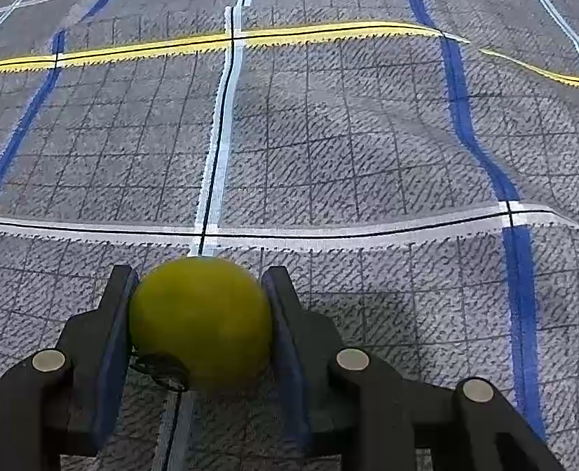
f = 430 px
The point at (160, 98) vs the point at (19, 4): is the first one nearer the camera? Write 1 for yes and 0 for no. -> 1
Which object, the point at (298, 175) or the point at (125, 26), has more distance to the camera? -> The point at (125, 26) is further away.
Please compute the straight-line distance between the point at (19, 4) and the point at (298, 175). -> My estimate is 29.4 cm.
